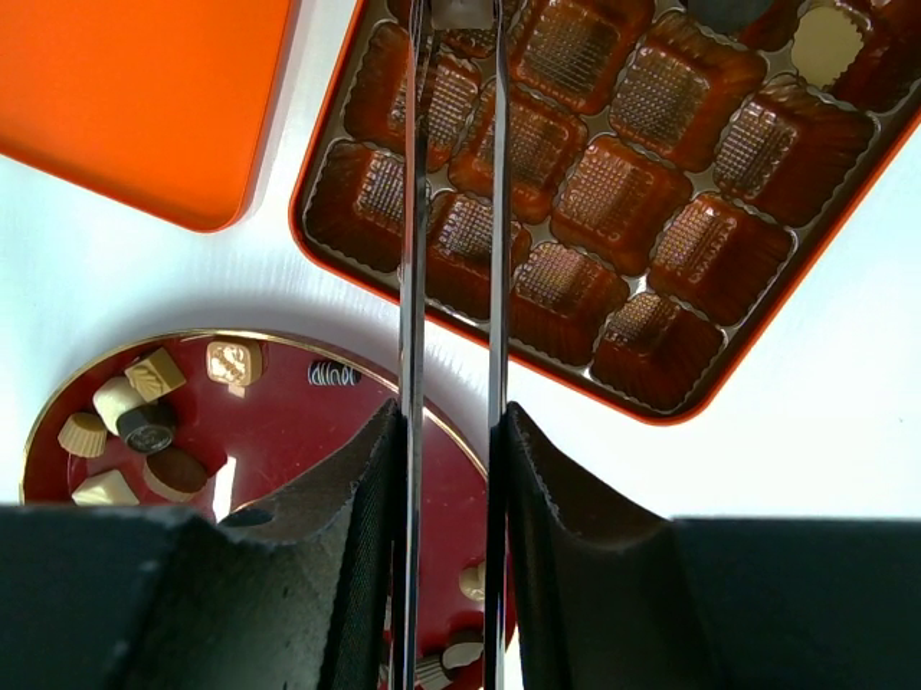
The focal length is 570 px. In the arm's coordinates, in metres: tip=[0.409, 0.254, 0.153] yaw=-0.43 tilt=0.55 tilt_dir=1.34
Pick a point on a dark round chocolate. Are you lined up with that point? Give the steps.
Dark round chocolate: pixel (146, 427)
Where the gripper would land: (479, 325)
Offset right in the image ≈ -0.180 m
Offset up in the image ≈ -0.075 m
Image right, in the arm's axes = (cos(yaw), sin(yaw)) = (cos(-0.43), sin(-0.43)) = (0.909, -0.417)
Image up, in the arm's axes = (-sin(yaw), cos(yaw)) = (0.417, 0.909)
Move = offset right * image right + offset up * image up = -0.180 * (0.909, -0.417) + (-0.075) * (0.417, 0.909) = (-0.195, 0.007) m
Target = tip + move = (0.409, 0.254) + (-0.195, 0.007) = (0.214, 0.261) m
Length of the move = sqrt((-0.195)^2 + 0.007^2) = 0.195 m
Lined up (within 0.02 m)? 0.195 >= 0.02, so no
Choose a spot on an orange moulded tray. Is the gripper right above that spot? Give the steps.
Orange moulded tray: pixel (138, 101)
Where the gripper would land: (479, 325)
Offset right in the image ≈ -0.164 m
Offset up in the image ≈ 0.087 m
Image right, in the arm's axes = (cos(yaw), sin(yaw)) = (cos(-0.43), sin(-0.43)) = (0.909, -0.417)
Image up, in the arm's axes = (-sin(yaw), cos(yaw)) = (0.417, 0.909)
Move = offset right * image right + offset up * image up = -0.164 * (0.909, -0.417) + 0.087 * (0.417, 0.909) = (-0.113, 0.147) m
Target = tip + move = (0.409, 0.254) + (-0.113, 0.147) = (0.296, 0.401) m
Length of the move = sqrt((-0.113)^2 + 0.147^2) = 0.185 m
Lined up (within 0.02 m)? 0.185 >= 0.02, so no
